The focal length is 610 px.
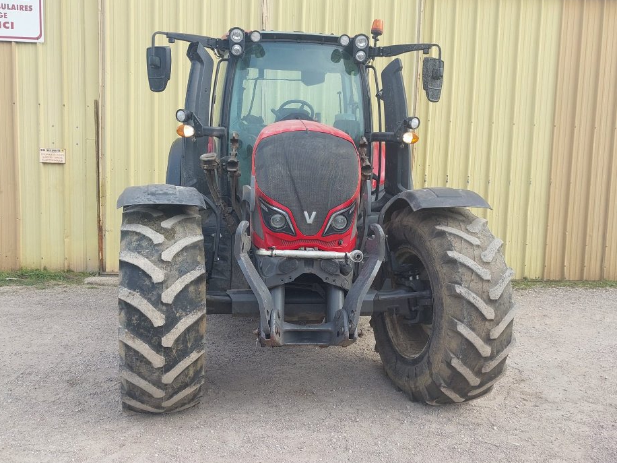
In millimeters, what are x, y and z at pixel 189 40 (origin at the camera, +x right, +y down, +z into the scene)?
(-850, -1367, 4315)

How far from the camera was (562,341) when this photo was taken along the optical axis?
5.64 m

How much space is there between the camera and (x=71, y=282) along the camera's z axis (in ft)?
24.6

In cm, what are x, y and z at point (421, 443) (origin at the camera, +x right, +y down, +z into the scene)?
(64, 119, 342)

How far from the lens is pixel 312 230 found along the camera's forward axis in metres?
3.56

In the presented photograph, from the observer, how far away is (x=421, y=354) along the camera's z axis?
12.9 ft

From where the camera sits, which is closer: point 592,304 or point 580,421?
point 580,421

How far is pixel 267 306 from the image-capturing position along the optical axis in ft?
11.3

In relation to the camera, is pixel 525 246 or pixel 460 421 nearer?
pixel 460 421

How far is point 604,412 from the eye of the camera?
12.9ft

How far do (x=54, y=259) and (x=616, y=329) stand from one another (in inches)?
261

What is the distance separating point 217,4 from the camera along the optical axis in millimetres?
7600

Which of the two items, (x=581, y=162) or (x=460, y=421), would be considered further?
(x=581, y=162)

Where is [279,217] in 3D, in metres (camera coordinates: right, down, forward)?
(-0.17, -0.08, 3.56)

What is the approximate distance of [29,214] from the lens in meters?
7.72

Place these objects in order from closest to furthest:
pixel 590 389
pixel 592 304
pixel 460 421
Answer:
pixel 460 421
pixel 590 389
pixel 592 304

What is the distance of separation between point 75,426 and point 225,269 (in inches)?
53.8

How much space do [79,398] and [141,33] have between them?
200 inches

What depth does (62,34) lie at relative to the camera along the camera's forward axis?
24.8 feet

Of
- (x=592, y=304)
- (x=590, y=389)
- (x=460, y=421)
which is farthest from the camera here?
(x=592, y=304)

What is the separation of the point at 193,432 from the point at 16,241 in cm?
535

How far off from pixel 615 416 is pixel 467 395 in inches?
39.8

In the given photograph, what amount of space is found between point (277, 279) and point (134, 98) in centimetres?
495
